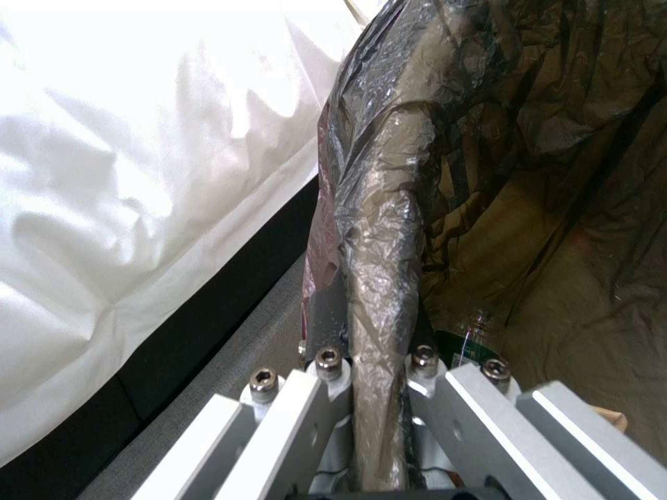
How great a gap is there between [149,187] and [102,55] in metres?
0.073

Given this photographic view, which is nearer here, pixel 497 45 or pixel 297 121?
pixel 497 45

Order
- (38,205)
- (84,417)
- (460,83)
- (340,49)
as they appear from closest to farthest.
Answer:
(460,83) < (38,205) < (84,417) < (340,49)

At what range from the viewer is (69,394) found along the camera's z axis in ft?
0.774

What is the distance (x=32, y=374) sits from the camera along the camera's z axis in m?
0.215

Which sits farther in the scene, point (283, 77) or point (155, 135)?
point (283, 77)

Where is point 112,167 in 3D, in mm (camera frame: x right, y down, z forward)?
(-155, -46, 242)

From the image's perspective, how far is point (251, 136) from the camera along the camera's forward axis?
1.046ft

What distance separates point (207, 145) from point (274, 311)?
0.628ft

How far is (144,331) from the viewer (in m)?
0.276

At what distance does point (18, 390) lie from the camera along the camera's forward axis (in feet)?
0.688

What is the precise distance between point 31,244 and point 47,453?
0.143m

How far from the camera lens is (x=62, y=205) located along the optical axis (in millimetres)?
222

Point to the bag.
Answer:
(378,230)

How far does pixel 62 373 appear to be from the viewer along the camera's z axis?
0.230 m

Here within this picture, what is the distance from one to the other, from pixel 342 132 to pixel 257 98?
0.199 metres

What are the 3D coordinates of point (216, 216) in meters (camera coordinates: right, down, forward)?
(-0.103, -0.025, 0.306)

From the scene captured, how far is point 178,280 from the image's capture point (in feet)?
0.958
